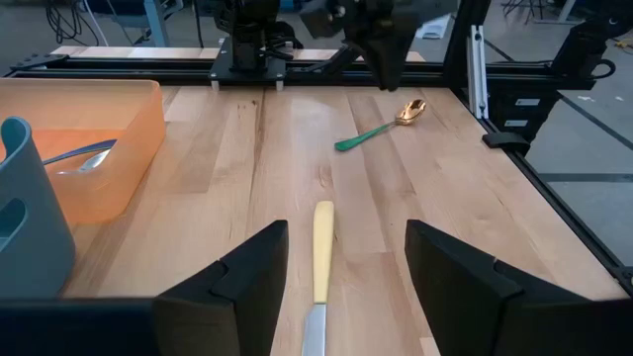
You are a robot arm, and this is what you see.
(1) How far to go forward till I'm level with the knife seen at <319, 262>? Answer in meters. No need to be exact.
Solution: 0.14 meters
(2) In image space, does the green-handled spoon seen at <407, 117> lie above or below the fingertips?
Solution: Above
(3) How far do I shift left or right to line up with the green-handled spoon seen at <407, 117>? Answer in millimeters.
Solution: Right by 118 millimeters
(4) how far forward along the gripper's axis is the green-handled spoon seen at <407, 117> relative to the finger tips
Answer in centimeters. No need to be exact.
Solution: 37 centimeters
